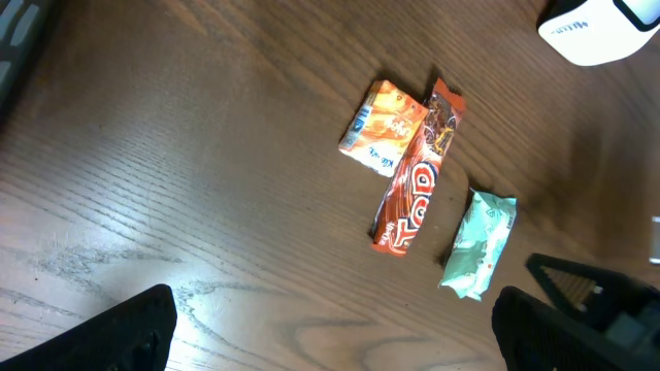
When the white barcode scanner near (x=596, y=30) and the teal packet near (x=489, y=217) are compared by distance to the fingertips, the closer is the teal packet.
